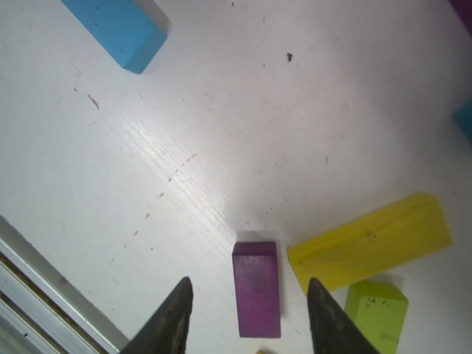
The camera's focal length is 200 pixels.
Tip to tip, the small purple block at <256, 287> measures about 6.0 centimetres.
Edge to edge, the small purple block at <256, 287> spans 2.8 centimetres.
Looking through the camera, the lime block at <374, 313> is about 12.6 centimetres away.
The camera sees the yellow block at <367, 242> at a depth of 11.7 centimetres.
